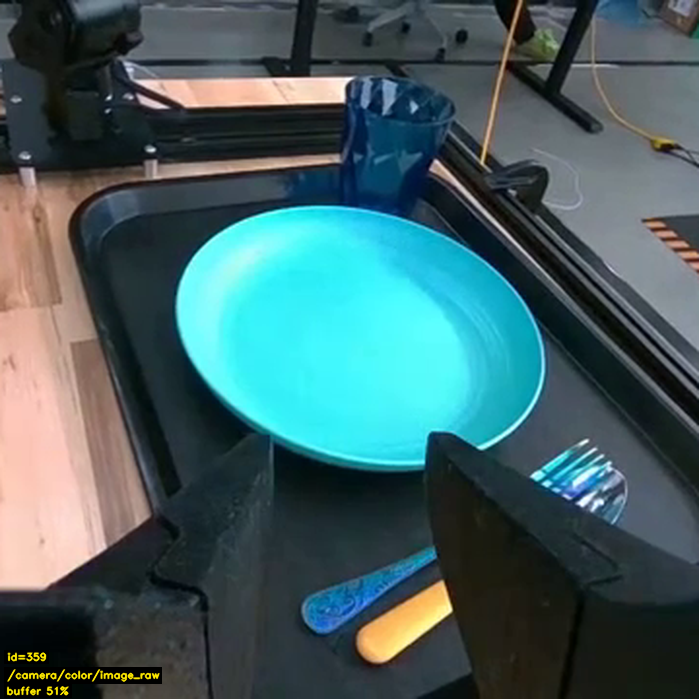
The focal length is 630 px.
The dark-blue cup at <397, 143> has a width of 7.8 centimetres.
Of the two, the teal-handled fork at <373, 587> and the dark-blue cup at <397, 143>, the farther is the dark-blue cup.
